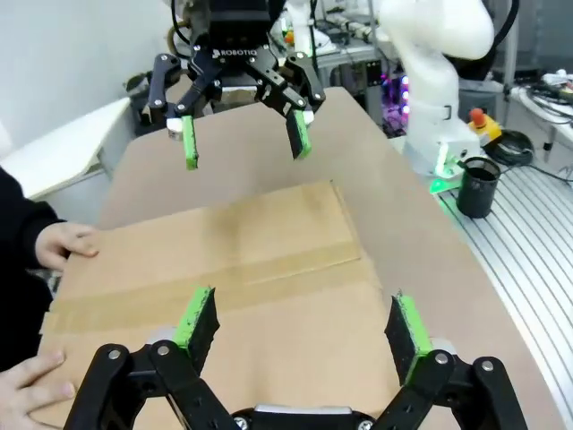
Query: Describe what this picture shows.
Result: Robot grippers with green fingertips are over a table with a taped piece of cardboard on it, while a person's hands touch its left side and a white robot arm stands in the background.
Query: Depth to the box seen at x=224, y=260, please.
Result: ~11.8 inches
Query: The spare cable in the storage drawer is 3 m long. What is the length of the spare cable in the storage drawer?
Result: The spare cable is 3 m long.
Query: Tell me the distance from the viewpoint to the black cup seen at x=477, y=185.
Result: ~21.6 inches
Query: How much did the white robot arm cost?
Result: The photo can't tell me what it cost.
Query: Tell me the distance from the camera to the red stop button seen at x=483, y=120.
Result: ~26.9 inches
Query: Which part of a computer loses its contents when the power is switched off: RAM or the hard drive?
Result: RAM
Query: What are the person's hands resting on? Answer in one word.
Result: Cardboard
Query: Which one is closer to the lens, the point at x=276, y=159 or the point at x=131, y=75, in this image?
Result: the point at x=276, y=159
